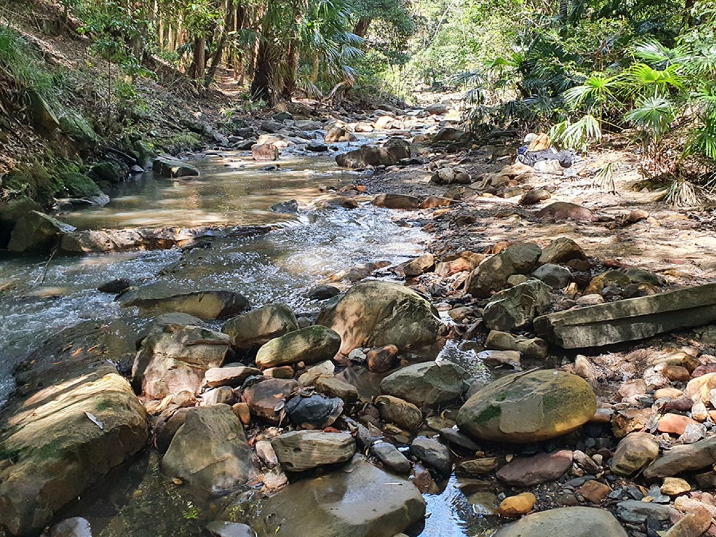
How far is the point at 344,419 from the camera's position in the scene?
2709 millimetres

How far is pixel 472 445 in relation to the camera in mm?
2475

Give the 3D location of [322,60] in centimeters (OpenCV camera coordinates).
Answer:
(-125, -725, 1895)

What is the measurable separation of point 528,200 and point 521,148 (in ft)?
11.1

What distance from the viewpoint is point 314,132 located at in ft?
55.5

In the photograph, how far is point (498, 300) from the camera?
12.2 ft

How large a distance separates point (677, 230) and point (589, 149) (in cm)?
409

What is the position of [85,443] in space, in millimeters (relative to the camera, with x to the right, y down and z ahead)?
(-1169, 751, 2332)

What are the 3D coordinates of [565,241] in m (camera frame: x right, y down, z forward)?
(1.72, -0.23, 4.50)

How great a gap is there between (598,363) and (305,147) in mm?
12316

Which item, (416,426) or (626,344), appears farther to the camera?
(626,344)

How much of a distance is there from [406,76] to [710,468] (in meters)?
29.9

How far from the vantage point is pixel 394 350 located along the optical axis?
3.46m

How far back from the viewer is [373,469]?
2332 mm

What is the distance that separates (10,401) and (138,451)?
995mm

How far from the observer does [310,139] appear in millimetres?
15904

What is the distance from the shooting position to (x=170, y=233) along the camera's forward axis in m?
6.21

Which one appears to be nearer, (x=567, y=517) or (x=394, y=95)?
(x=567, y=517)

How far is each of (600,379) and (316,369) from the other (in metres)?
1.59

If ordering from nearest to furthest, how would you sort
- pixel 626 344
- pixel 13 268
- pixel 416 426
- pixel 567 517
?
pixel 567 517 → pixel 416 426 → pixel 626 344 → pixel 13 268

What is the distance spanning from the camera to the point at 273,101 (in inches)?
755

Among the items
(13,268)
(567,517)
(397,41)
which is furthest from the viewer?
(397,41)
